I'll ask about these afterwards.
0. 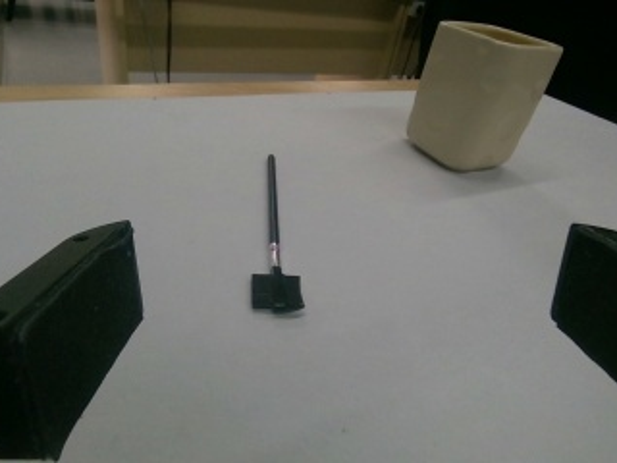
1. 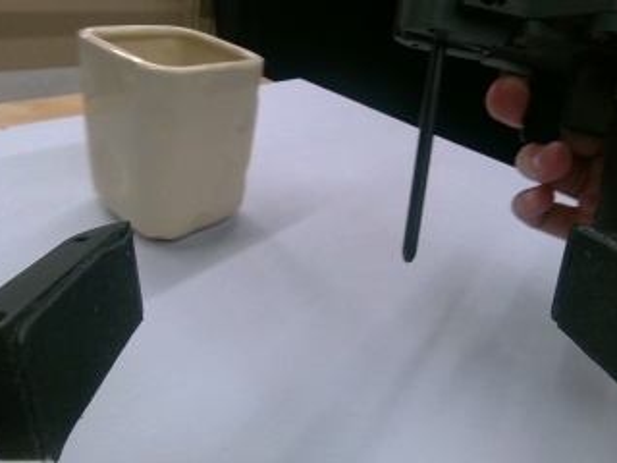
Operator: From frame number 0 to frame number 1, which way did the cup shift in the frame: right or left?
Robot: Left.
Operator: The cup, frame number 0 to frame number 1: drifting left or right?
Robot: Left.
